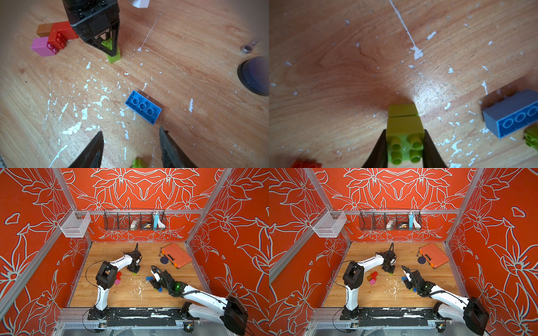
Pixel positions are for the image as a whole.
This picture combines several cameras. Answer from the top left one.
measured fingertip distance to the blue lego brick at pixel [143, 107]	3.8 inches
